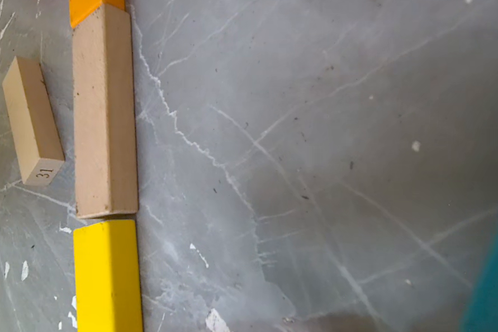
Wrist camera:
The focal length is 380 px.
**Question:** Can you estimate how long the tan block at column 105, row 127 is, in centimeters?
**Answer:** Approximately 8.8 cm

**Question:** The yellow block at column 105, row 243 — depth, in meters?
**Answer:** Approximately 0.157 m

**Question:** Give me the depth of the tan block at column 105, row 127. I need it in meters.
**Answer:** Approximately 0.162 m

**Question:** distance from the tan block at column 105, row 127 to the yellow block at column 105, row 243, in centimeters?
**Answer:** Approximately 4.6 cm

